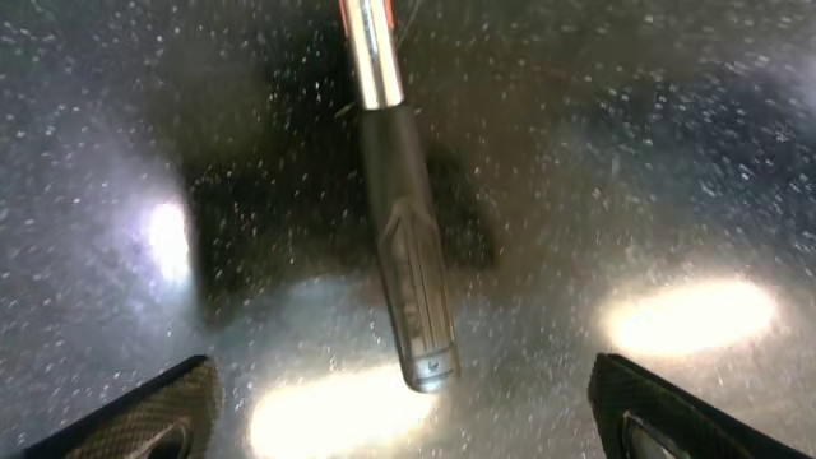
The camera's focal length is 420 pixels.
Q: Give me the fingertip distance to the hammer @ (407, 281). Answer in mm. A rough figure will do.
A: 19mm
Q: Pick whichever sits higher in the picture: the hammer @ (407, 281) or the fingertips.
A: the hammer @ (407, 281)
